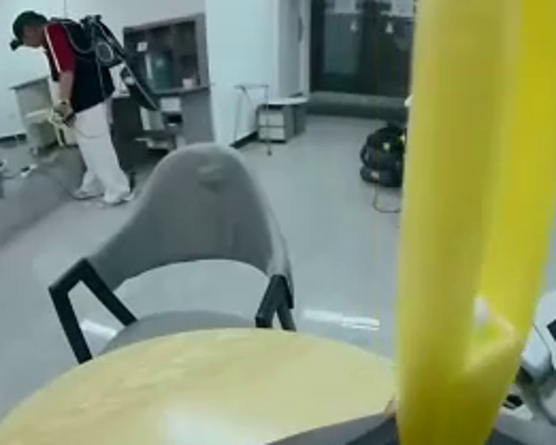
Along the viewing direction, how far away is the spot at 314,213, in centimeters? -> Estimated at 228.5 cm.
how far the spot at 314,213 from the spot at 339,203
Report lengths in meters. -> roughly 0.233 m
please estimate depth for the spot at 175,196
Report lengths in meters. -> Approximately 0.808 m.
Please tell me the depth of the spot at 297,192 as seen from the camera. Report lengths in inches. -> 103.0 in, roughly.
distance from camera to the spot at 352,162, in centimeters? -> Estimated at 307.0 cm.
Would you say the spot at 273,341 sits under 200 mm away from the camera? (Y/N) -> N
